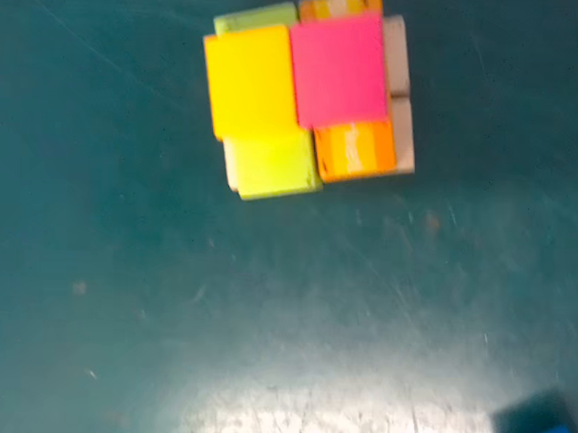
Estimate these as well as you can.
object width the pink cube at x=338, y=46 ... 3.0 centimeters
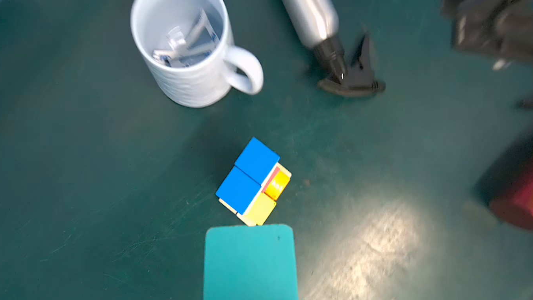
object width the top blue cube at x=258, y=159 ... 3.0 centimeters
